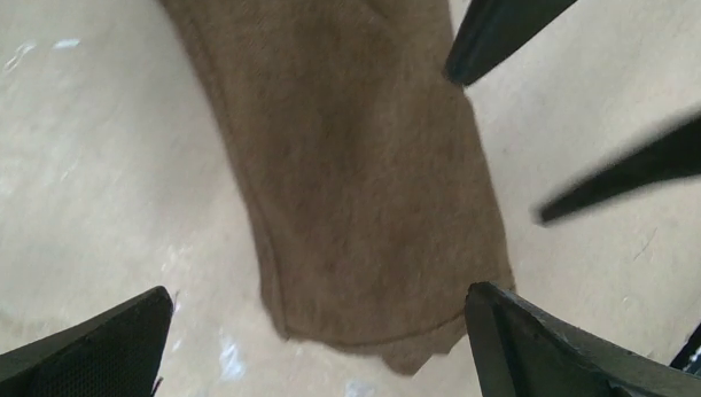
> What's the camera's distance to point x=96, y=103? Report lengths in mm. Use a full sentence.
The estimated depth of point x=96, y=103 from the camera is 204 mm.
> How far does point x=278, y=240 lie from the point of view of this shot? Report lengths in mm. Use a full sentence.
Relative to the camera, point x=278, y=240 sits at a depth of 234 mm.
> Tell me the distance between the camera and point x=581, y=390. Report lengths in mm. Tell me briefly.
The camera's distance to point x=581, y=390 comes out to 85 mm.
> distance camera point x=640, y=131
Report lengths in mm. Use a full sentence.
In this image, the depth of point x=640, y=131 is roughly 262 mm.
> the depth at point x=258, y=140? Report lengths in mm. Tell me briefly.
The camera's distance to point x=258, y=140 comes out to 221 mm.
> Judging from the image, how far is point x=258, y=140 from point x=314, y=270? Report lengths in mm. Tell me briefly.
The estimated distance from point x=314, y=270 to point x=258, y=140 is 68 mm.
